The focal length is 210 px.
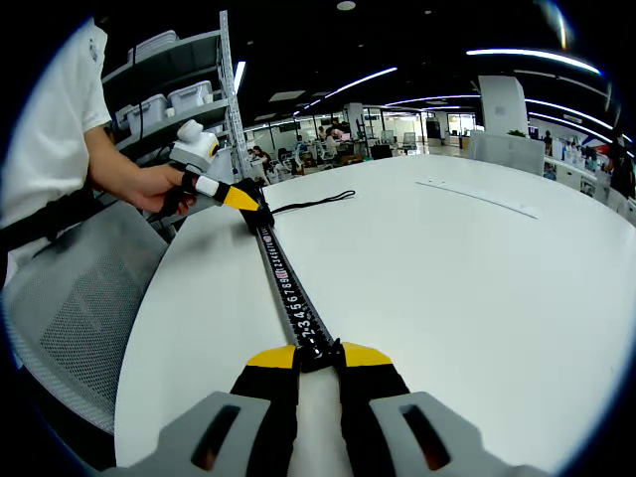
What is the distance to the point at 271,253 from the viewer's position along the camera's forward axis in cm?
23.8

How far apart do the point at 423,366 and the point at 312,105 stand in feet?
21.923

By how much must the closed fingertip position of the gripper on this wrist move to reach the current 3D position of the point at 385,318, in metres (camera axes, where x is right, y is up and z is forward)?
(0.042, 0.009, 0.017)

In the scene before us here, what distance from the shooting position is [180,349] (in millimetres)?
136

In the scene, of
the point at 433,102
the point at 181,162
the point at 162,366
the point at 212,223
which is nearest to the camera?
the point at 162,366

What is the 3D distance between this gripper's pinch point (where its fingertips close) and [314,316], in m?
0.021

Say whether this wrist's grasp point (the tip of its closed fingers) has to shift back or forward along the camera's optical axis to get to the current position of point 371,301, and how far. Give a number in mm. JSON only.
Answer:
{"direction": "forward", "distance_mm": 35}

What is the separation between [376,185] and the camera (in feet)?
1.564

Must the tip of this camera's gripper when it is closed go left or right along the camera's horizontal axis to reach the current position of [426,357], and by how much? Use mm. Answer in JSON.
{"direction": "right", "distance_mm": 61}

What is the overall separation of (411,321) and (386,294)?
35 mm

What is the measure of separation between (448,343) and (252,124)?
6.554m

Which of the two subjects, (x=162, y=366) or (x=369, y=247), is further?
(x=369, y=247)

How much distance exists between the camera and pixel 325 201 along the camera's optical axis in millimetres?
413

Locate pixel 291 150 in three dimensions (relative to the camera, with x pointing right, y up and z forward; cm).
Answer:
(-84.4, 269.1, 541.5)

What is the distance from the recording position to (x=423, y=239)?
0.225 m

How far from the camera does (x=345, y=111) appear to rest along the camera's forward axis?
17.413ft

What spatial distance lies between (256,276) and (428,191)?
0.363 metres

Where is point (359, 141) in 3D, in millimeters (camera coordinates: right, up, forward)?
(932, 2612, 4709)

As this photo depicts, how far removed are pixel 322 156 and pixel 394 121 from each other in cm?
263.7

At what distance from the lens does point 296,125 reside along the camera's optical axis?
542.9cm

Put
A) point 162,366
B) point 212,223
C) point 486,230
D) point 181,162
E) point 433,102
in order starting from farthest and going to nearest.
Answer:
point 433,102 → point 212,223 → point 181,162 → point 486,230 → point 162,366

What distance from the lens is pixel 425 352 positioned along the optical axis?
10.9 cm

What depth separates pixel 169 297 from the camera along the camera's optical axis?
8.18 inches

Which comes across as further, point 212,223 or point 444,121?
point 444,121

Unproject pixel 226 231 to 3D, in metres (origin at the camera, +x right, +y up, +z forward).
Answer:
(-0.187, 0.030, 0.380)

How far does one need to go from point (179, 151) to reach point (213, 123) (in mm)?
1442

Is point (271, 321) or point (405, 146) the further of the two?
point (405, 146)
